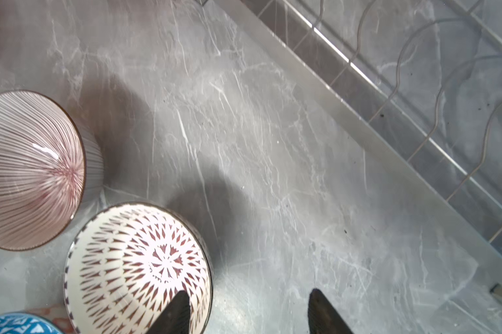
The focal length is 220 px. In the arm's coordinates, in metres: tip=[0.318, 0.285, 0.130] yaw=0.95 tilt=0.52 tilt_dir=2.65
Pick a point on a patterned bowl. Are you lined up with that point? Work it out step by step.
Patterned bowl: at (136, 256)
Going straight down, the gripper lands at: (259, 239)
Error right in the image ≈ -0.115 m
Error up in the image ≈ -0.015 m
Image right, in the arm's axes = (cos(yaw), sin(yaw)) = (cos(0.95), sin(0.95)) = (0.582, 0.813)
Image up, in the arm's axes = (-sin(yaw), cos(yaw)) = (-0.813, 0.582)
Move = error right × image right + error up × image up = -0.115 × (0.582, 0.813) + (-0.015) × (-0.813, 0.582) = (-0.055, -0.102) m
Target = tip + move = (0.318, 0.285) + (-0.055, -0.102) = (0.263, 0.183) m
Distance to move = √((-0.055)² + (-0.102)²) = 0.116 m
Lined up (within 0.02 m)? 0.116 ≥ 0.02, so no
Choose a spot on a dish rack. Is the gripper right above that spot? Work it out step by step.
Dish rack: at (410, 58)
Going straight down, the gripper lands at: (259, 239)
Error right in the image ≈ 0.141 m
Error up in the image ≈ 0.159 m
Image right, in the arm's axes = (cos(yaw), sin(yaw)) = (cos(0.95), sin(0.95)) = (0.582, 0.813)
Image up, in the arm's axes = (-sin(yaw), cos(yaw)) = (-0.813, 0.582)
Move = error right × image right + error up × image up = 0.141 × (0.582, 0.813) + 0.159 × (-0.813, 0.582) = (-0.047, 0.207) m
Target = tip + move = (0.318, 0.285) + (-0.047, 0.207) = (0.271, 0.492) m
Distance to move = √((-0.047)² + 0.207²) = 0.212 m
Lined up (within 0.02 m)? 0.212 ≥ 0.02, so no
